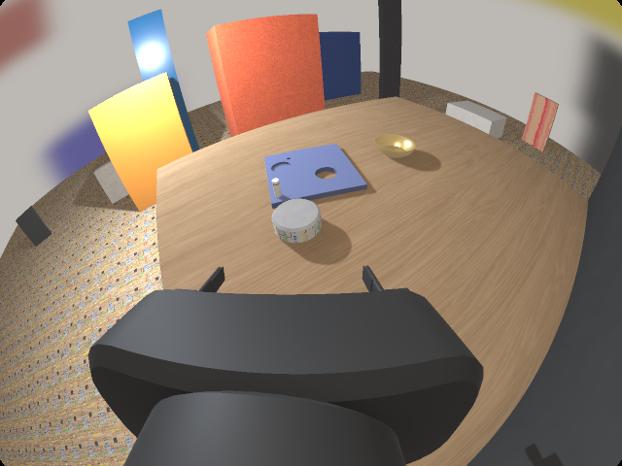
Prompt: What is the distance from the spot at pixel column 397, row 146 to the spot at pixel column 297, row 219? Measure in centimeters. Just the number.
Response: 40.8

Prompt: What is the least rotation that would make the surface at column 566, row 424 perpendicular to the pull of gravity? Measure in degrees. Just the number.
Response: 90

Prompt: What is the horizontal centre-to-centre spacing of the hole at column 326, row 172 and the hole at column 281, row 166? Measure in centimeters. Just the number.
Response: 11.6

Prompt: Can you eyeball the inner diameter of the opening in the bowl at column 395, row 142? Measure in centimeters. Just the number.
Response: 10.8

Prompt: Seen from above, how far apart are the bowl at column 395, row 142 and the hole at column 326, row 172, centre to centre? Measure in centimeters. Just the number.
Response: 21.7

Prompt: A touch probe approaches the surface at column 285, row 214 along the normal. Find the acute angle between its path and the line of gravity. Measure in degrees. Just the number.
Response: 0

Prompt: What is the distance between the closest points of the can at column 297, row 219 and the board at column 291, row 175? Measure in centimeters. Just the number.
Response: 2.6

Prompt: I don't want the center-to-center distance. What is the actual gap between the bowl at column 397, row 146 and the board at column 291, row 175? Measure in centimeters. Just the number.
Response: 8.5

